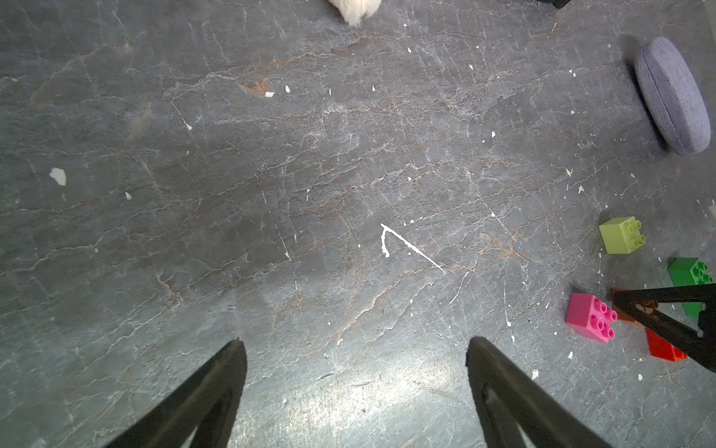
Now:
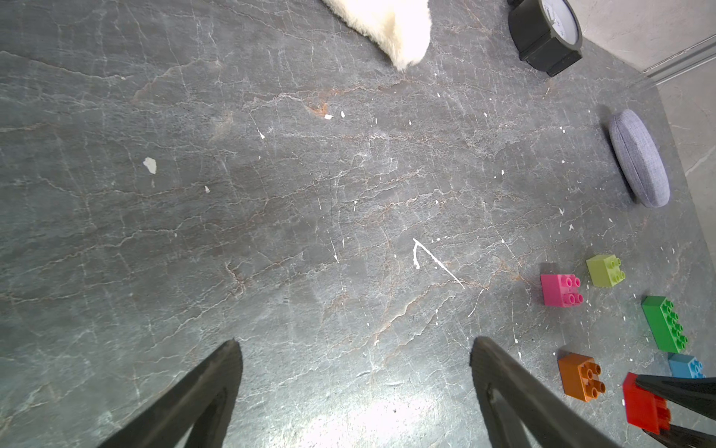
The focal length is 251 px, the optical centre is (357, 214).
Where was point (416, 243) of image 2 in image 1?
[385, 229]
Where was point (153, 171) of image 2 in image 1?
[63, 183]
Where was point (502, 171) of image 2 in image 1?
[493, 133]
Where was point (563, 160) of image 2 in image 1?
[572, 111]
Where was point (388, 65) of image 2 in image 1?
[342, 21]
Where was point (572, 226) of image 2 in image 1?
[582, 188]
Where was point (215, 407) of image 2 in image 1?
on the gripper
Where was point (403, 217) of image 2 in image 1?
[368, 201]
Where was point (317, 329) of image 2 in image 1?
[269, 334]
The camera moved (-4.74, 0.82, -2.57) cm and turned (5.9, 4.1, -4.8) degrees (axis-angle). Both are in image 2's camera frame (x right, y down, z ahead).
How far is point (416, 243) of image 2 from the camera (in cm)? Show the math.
Match in image 1: (385, 229)
Lens distortion: small
Without the rotation = (385, 229) rotated by (-5.9, -4.1, 4.8) degrees = (365, 257)
Shift in x = 365 - 416 = -51 px
Pixels from centre = 365 - 357 = 8 px
Depth = (focal length × move right - pixels from centre × move ahead) / shift = (251 × (-4.74) - 8 × (-2.57)) / (-51) = (-1189.74 - (-20.56)) / (-51) = -1169.18 / (-51) = 22.9 cm
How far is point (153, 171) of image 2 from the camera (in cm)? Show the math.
Match in image 1: (63, 183)
Lens distortion: small
Without the rotation = (63, 183) rotated by (-5.9, -4.1, 4.8) degrees = (24, 180)
Shift in x = 24 - 153 = -129 px
Pixels from centre = 24 - 357 = -333 px
Depth = (focal length × move right - pixels from centre × move ahead) / shift = (251 × (-4.74) - (-333) × (-2.57)) / (-129) = (-1189.74 - 855.81) / (-129) = -2045.55 / (-129) = 15.9 cm
